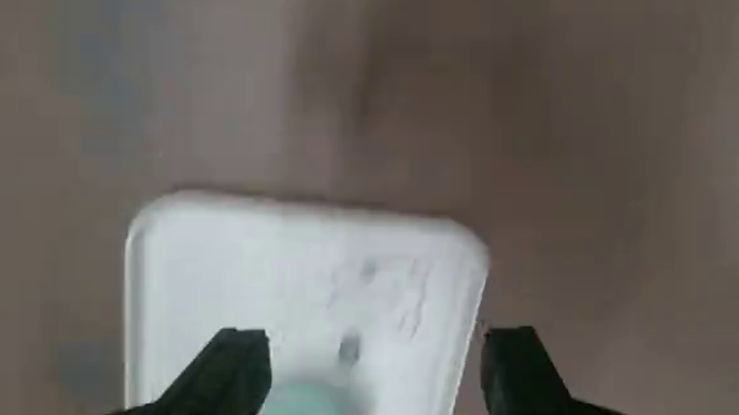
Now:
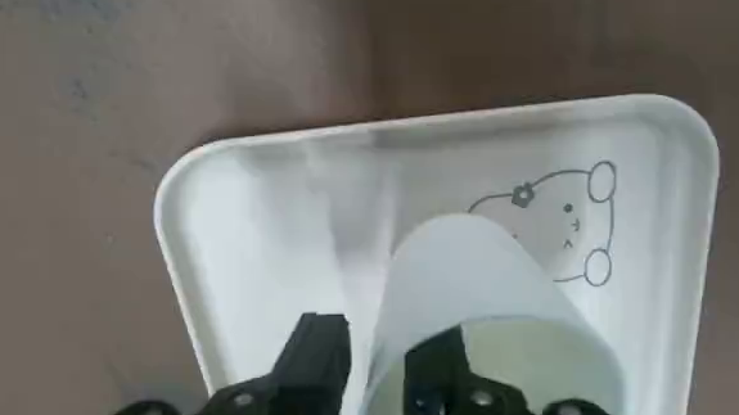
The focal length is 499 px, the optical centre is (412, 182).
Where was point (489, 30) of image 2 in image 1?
[370, 160]
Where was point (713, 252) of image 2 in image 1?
[484, 321]
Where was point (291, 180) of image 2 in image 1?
[224, 220]
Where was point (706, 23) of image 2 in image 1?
[495, 186]
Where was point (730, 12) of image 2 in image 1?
[509, 183]
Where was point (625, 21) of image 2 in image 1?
[450, 174]
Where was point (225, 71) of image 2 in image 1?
[201, 145]
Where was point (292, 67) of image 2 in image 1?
[244, 153]
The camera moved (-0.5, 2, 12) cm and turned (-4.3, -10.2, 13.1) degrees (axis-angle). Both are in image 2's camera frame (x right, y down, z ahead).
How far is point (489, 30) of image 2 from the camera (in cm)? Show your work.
Match in image 1: (370, 160)
Lens distortion: small
Without the rotation = (370, 160) rotated by (4.3, 10.2, -13.1) degrees = (450, 123)
Parallax in y = 123 − 30 = 93 px
Pixels from centre = 123 − 182 = -59 px
Depth = (focal length × move down − pixels from centre × move ahead) / parallax = (499 × 2 − (-59) × 12) / 93 = (998 − (-708)) / 93 = 1706 / 93 = 18.3 cm
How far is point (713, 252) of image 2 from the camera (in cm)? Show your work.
Match in image 1: (484, 321)
Lens distortion: small
Without the rotation = (484, 321) rotated by (4.3, 10.2, -13.1) degrees = (602, 257)
Parallax in x = 602 − 713 = -111 px
Pixels from centre = 602 − 412 = 190 px
Depth = (focal length × move right − pixels from centre × move ahead) / parallax = (499 × (-0.5) − 190 × 12) / (-111) = (-249.5 − 2280) / (-111) = -2529.5 / (-111) = 22.8 cm
